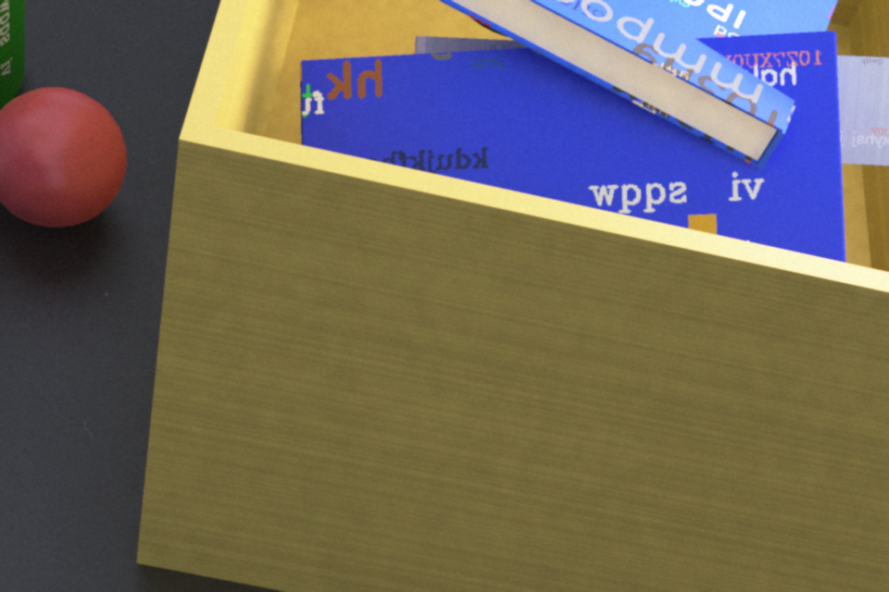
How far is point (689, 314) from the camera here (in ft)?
1.422

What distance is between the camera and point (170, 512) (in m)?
0.541

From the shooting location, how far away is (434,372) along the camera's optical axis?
18.31 inches

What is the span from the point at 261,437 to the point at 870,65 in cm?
24.4

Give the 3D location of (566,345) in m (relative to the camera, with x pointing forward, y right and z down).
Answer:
(0.449, 0.035, 0.014)

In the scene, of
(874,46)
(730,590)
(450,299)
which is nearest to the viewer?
(450,299)

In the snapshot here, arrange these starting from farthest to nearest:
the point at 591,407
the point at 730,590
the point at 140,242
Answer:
the point at 140,242, the point at 730,590, the point at 591,407

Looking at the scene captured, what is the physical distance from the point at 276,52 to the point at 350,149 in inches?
5.61

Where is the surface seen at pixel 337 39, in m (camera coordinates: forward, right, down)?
(0.759, -0.051, -0.123)

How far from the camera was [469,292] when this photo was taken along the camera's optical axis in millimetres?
436

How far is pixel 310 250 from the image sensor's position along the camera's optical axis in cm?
42.9

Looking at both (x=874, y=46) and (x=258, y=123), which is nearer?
(x=258, y=123)

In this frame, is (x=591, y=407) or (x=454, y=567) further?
(x=454, y=567)

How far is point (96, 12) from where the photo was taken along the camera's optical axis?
742 millimetres

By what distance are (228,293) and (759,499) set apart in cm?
18.0

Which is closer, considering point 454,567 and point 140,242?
point 454,567

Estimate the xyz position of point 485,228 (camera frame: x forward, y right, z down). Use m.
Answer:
(0.416, 0.011, -0.018)

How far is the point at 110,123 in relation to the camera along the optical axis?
636 mm

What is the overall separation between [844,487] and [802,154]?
4.24 inches

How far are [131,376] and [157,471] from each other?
10.5cm

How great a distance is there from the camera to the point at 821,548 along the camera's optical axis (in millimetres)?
516

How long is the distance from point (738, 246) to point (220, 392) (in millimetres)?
166

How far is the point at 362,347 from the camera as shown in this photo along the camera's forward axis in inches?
18.10
